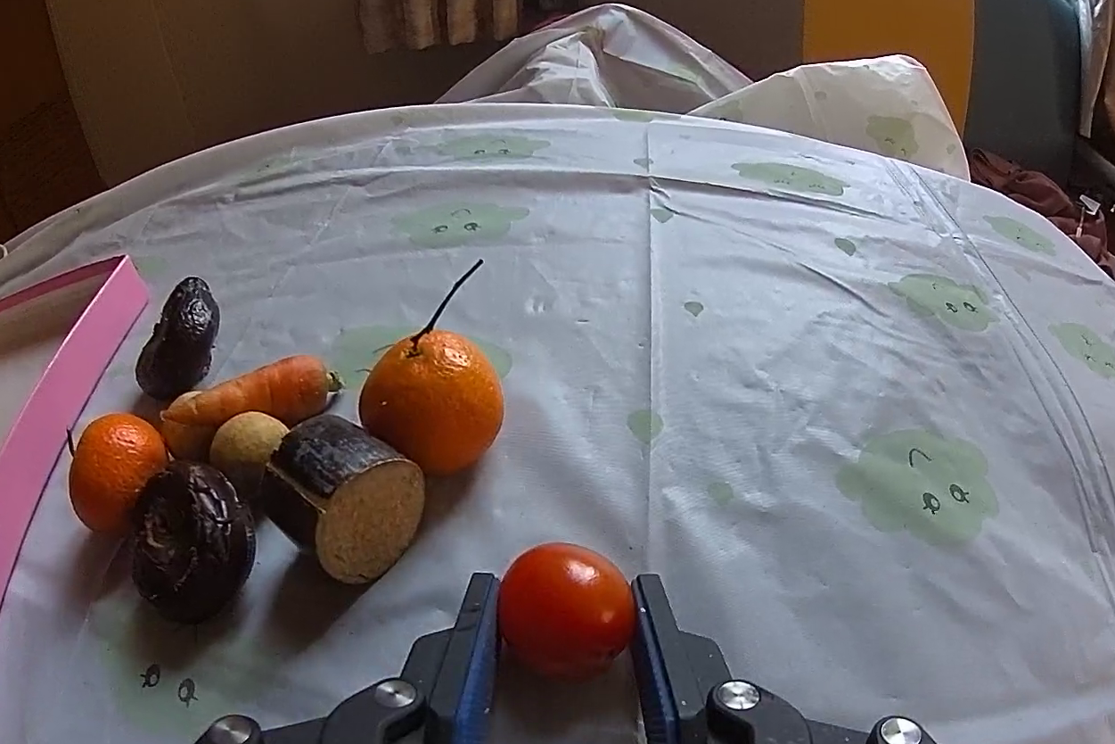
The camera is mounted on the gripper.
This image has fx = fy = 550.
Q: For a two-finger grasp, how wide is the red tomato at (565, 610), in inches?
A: It's about 1.1 inches across.
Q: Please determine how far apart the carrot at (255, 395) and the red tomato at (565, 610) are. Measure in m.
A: Somewhere around 0.116 meters.
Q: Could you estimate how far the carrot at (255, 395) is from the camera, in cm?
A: Around 15.0 centimeters.
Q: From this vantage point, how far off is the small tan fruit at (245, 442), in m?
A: The camera is 0.137 meters from the small tan fruit at (245, 442).
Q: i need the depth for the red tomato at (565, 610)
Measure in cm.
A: The depth is 10.4 centimeters.
